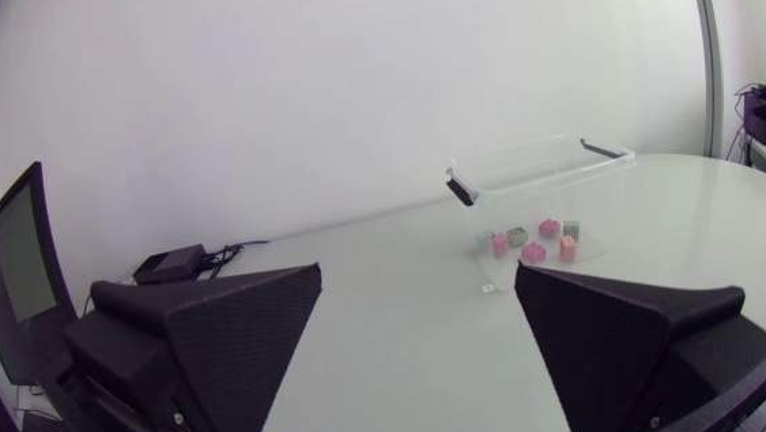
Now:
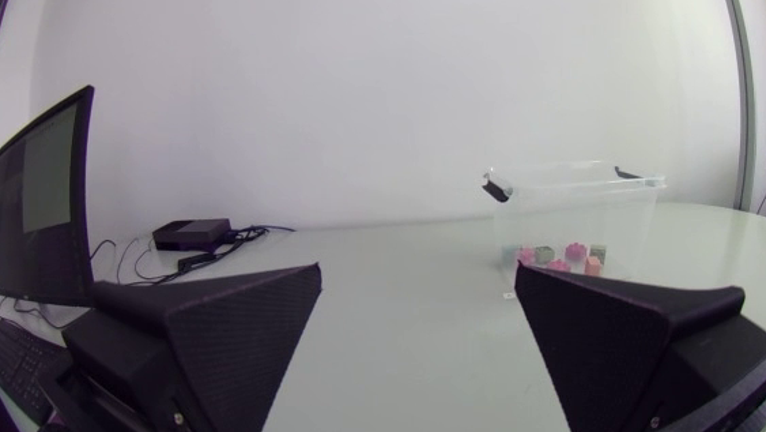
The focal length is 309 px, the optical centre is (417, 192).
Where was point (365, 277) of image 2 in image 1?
[347, 286]
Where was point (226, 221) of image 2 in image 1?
[200, 247]
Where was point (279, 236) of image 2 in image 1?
[254, 251]
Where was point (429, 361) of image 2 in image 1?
[425, 371]
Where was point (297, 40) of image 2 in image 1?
[235, 48]
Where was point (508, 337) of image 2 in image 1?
[495, 333]
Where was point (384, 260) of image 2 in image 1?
[362, 264]
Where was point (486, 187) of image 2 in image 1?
[450, 184]
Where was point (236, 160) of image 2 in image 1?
[196, 182]
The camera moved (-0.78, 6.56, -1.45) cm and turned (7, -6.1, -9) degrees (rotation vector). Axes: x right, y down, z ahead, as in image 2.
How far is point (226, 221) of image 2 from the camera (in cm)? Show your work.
Same point in image 1: (200, 247)
Lens distortion: too large to triangulate
Depth ≈ 74.5 cm
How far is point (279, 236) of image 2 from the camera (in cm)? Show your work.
Same point in image 1: (254, 251)
Lens distortion: too large to triangulate
Depth ≈ 76.7 cm
